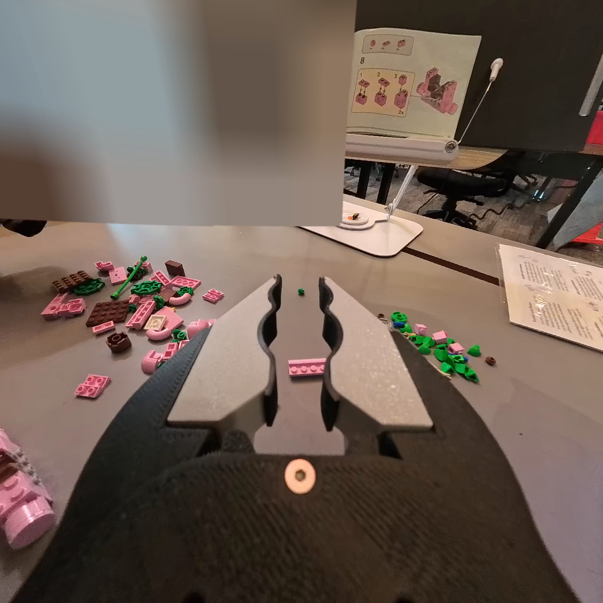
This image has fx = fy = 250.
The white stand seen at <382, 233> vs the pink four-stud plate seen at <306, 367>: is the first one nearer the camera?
No

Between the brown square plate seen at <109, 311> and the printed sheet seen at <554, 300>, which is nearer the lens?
Closer: the brown square plate

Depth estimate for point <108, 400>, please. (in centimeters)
It's roughly 19 centimeters from the lens.

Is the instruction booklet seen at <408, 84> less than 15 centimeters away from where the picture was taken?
No

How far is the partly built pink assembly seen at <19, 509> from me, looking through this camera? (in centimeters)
About 12 centimeters.

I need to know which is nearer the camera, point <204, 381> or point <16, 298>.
Point <204, 381> is the nearer one.

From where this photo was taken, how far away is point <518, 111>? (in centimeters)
I'd estimate 27 centimeters.

